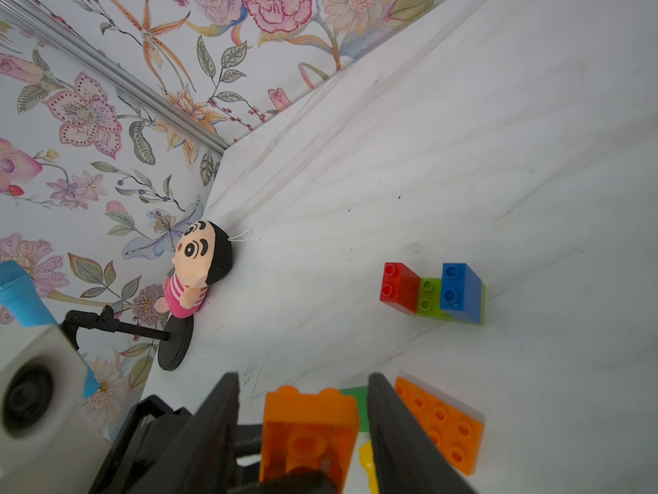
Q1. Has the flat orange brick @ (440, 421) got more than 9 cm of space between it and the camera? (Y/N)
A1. Y

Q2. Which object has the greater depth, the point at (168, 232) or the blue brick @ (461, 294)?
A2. The point at (168, 232)

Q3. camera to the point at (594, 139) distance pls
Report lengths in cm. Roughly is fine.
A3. 23 cm

